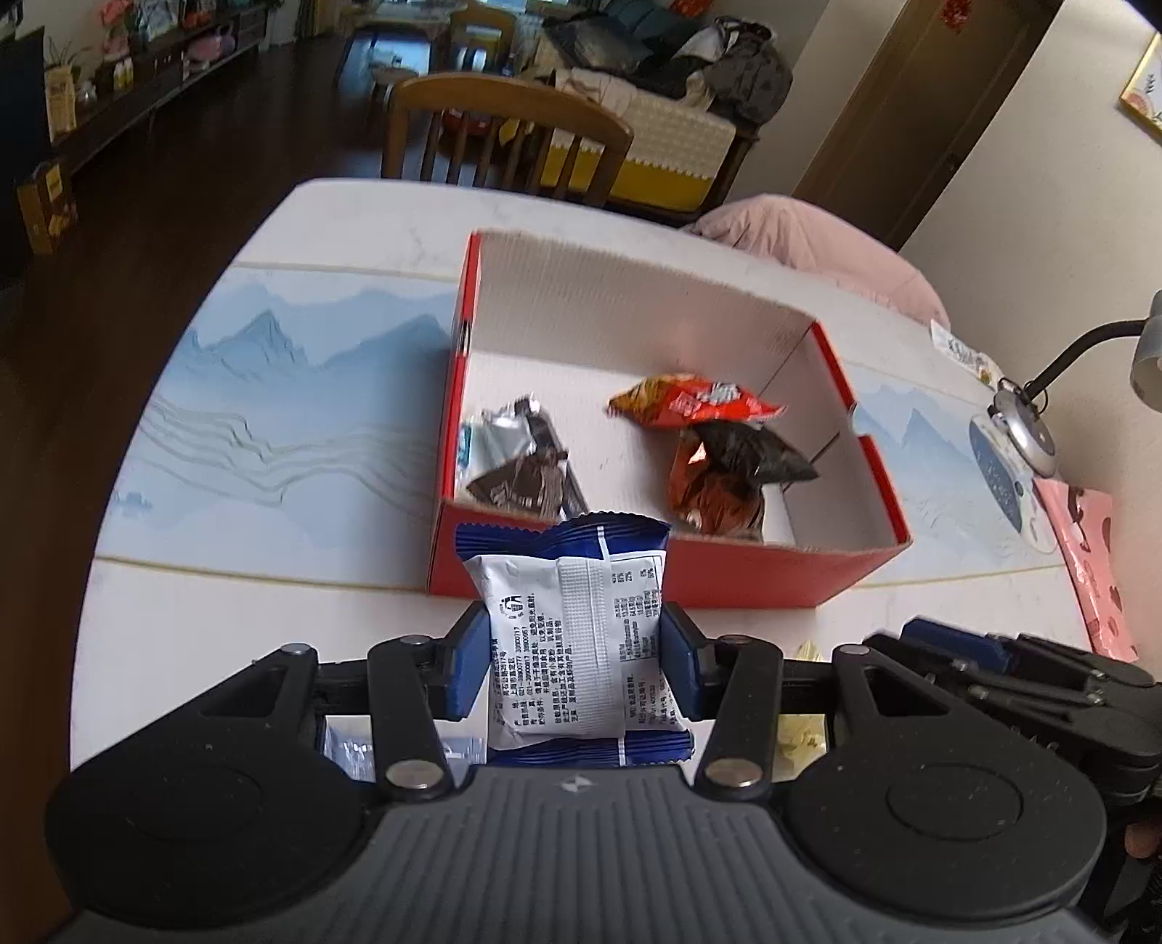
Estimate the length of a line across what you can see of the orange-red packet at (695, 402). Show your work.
True span ≈ 12.5 cm
Opposite edges: (608, 402), (769, 402)
Span in the image = 769 - 608 = 161 px
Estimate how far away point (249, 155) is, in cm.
178.2
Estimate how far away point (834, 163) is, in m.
1.870
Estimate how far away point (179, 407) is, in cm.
30.8
